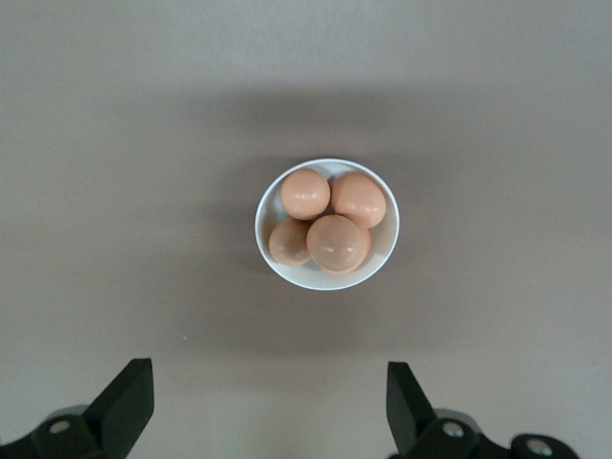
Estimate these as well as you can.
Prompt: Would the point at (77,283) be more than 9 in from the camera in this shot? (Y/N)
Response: Y

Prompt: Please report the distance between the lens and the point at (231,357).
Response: 444 mm

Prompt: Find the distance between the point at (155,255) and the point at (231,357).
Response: 145 mm

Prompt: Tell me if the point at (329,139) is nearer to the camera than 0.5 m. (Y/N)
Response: Y

